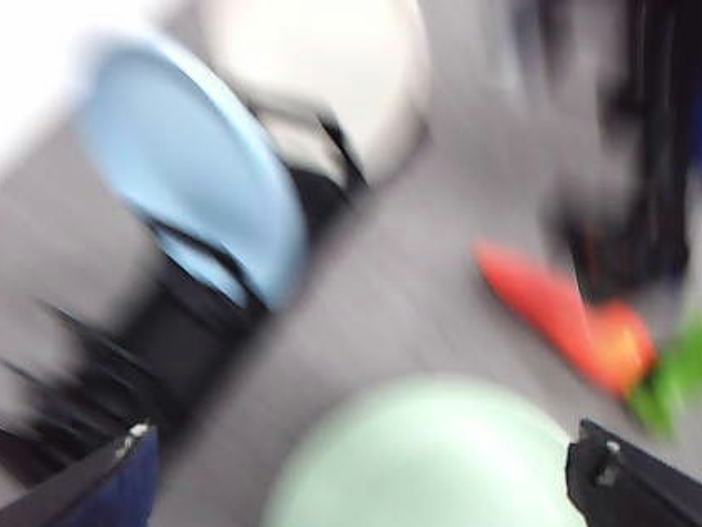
Relative to the camera, the point at (301, 435) sits at a depth of 0.514 metres.
Seen from the camera, the point at (418, 457) lies at a depth of 0.478 metres.
The point at (537, 494) sits 0.445 metres from the camera.
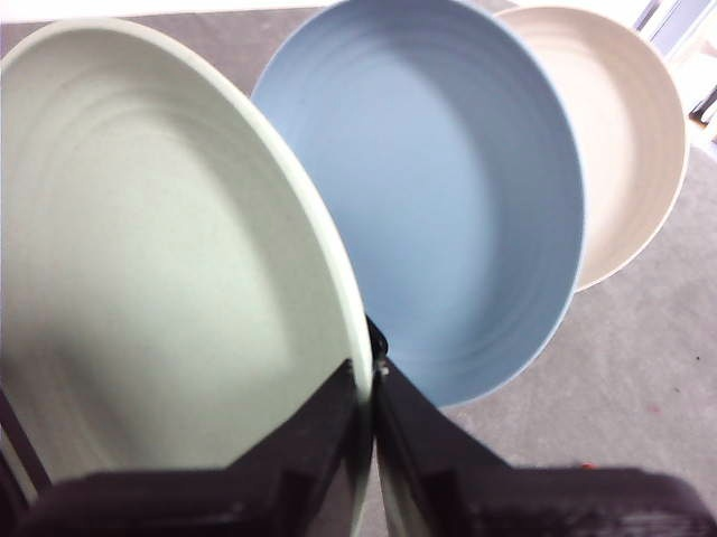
Relative to the camera, the point at (219, 431) sits at a depth of 0.166 metres.
Seen from the camera, the point at (385, 72) lies at a depth of 0.249 metres.
The point at (282, 131) sits 0.285 metres from the camera.
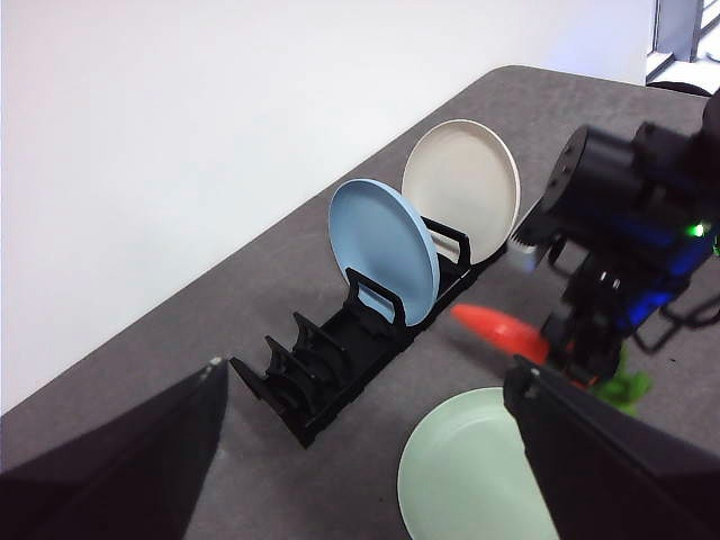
Relative to the camera, the point at (350, 297) sits at a depth of 0.710 metres.
Seen from the camera, the point at (495, 61) lies at a depth of 1.160 metres.
The point at (443, 173) sits 0.744 metres from the camera.
